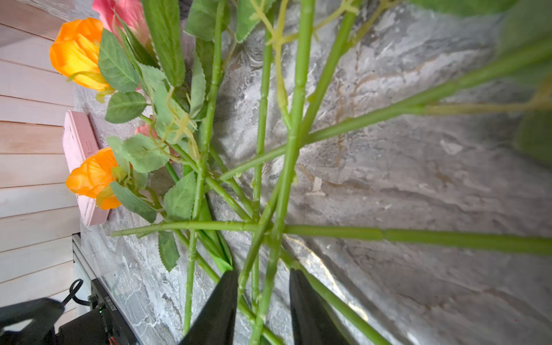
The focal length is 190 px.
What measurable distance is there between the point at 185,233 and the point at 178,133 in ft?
0.279

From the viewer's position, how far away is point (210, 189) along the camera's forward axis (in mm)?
155

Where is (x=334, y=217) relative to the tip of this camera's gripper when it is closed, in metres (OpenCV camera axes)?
(0.039, -0.026, 0.014)

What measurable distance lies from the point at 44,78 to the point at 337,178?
2.312ft

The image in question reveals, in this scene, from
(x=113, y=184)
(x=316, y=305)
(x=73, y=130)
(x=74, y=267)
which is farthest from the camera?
(x=74, y=267)

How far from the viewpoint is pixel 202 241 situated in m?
0.159

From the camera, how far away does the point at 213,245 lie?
0.155 meters

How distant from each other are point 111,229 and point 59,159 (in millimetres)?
336

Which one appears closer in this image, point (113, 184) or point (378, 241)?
point (378, 241)

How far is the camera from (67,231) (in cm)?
53.3

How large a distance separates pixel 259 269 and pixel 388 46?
0.480ft

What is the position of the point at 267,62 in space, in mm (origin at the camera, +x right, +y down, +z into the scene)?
(2, -65, 125)

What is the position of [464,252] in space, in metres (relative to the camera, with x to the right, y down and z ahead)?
(0.082, 0.031, 0.079)

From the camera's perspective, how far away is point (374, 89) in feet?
0.307

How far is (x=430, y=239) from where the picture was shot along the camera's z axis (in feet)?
0.278

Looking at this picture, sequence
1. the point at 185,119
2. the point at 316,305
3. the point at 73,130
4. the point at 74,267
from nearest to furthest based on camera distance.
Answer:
the point at 316,305
the point at 185,119
the point at 73,130
the point at 74,267

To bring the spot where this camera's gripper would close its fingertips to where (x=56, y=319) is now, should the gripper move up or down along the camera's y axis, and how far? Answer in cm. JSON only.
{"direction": "down", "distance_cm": 5.1}

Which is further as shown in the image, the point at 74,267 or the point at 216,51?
the point at 74,267

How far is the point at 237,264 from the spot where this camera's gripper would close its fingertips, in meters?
0.068

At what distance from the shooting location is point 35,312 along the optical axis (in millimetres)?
127

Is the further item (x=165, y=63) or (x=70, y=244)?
(x=70, y=244)

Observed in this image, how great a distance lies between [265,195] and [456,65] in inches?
4.39

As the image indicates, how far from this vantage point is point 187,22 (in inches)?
4.45

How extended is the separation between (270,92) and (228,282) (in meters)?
0.106

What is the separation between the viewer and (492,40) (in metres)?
0.071

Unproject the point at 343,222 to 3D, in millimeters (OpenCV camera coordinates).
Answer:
(43, 27, 106)

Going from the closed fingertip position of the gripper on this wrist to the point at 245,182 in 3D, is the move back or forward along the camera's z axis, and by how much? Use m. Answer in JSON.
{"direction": "forward", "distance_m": 0.051}
